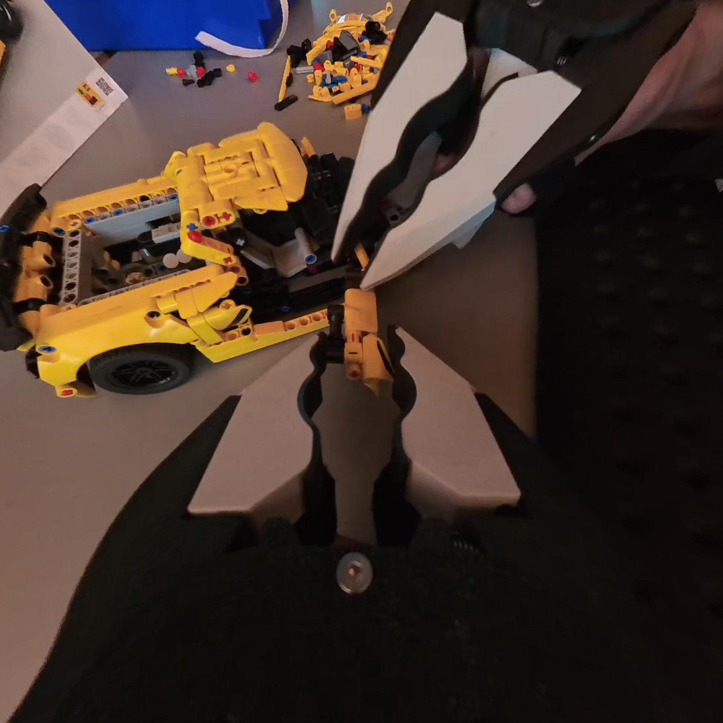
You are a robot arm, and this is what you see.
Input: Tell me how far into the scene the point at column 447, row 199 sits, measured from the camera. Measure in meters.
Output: 0.120 meters.
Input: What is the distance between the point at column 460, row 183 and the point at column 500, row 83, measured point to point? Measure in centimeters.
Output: 3.6 centimeters.
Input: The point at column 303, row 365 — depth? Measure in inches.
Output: 4.2 inches.
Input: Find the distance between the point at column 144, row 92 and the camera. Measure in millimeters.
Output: 336 millimeters.
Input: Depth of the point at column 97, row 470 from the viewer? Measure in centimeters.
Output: 16.4 centimeters.
